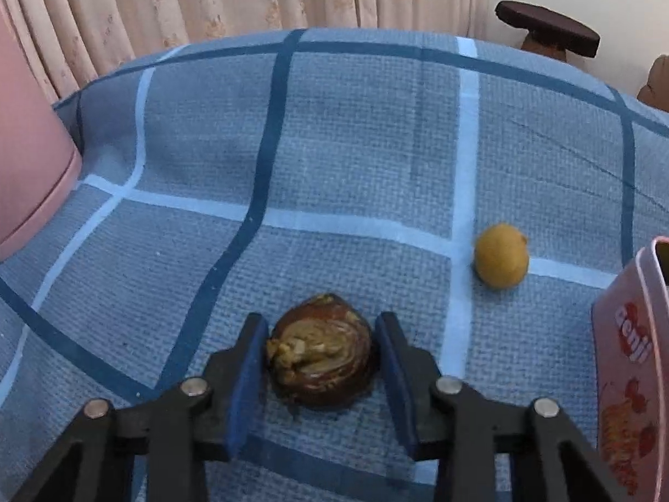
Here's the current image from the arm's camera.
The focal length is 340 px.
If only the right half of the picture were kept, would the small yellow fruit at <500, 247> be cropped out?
No
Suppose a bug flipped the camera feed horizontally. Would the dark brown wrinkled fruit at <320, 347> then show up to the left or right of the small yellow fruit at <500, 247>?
Right
